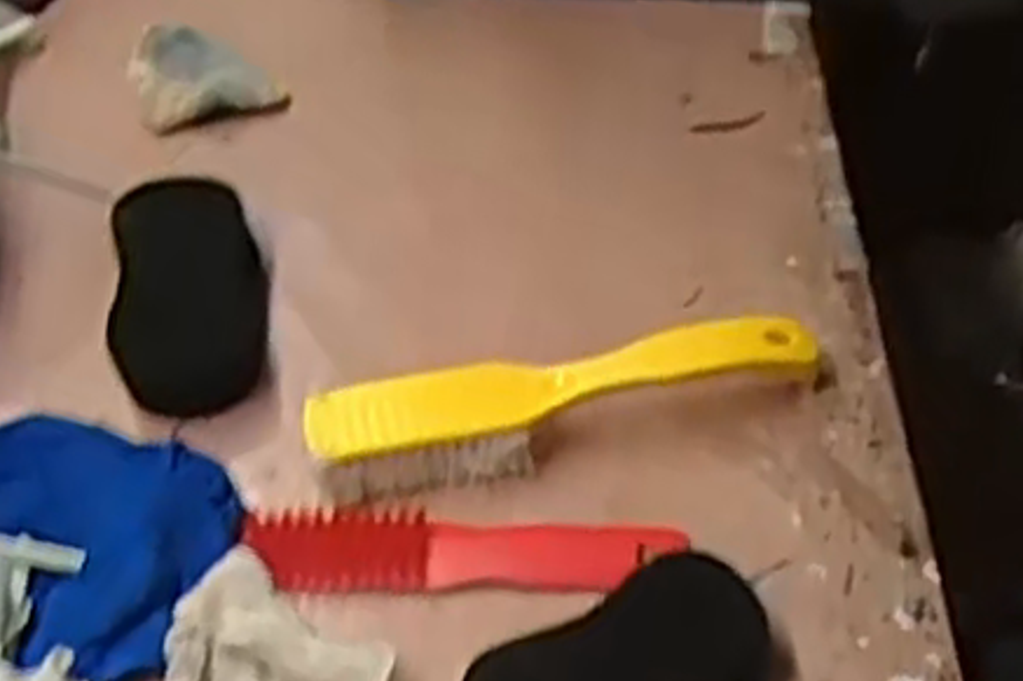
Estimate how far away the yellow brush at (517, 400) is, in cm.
67.7
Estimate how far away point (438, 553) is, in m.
0.652
